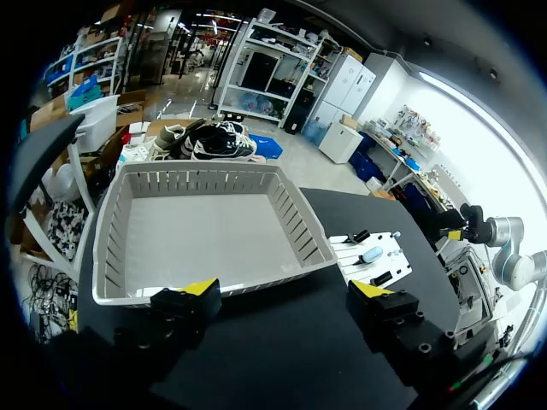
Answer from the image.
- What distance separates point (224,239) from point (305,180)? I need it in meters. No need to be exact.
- 1.87 m
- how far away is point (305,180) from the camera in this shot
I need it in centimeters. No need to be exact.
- 209 cm
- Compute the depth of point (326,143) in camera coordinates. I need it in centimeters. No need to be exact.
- 278 cm
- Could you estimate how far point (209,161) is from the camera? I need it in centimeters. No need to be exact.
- 31 cm
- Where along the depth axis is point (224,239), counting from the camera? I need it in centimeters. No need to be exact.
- 30 cm
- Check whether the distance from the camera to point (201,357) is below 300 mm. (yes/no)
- yes
